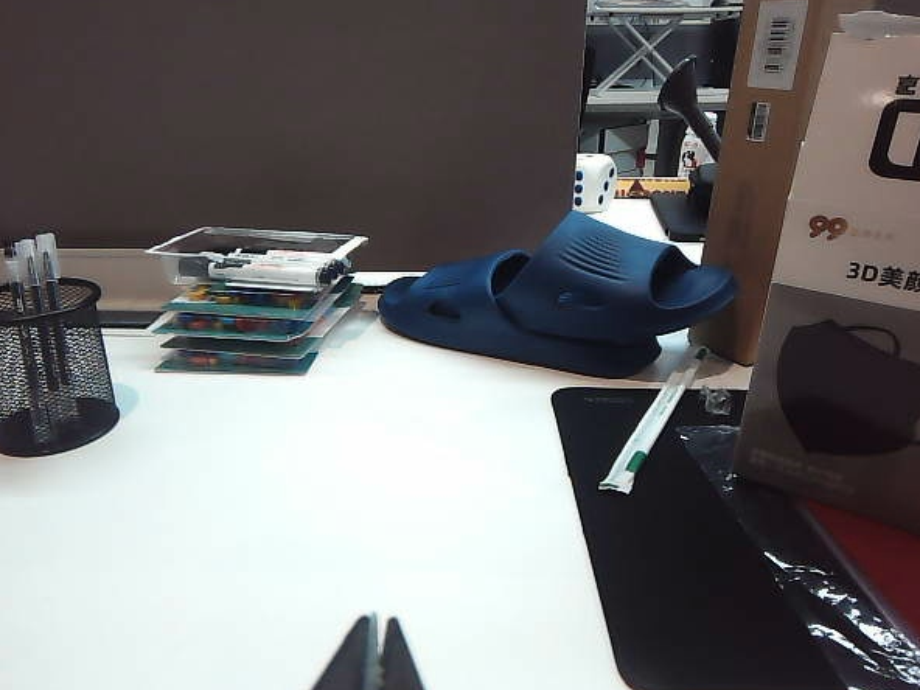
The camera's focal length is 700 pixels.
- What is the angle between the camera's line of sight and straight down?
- 67 deg
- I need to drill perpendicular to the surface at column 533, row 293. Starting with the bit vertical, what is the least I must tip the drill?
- 78 deg
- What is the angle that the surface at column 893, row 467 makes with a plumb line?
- 1 deg
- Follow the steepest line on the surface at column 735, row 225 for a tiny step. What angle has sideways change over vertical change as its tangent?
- 0 deg
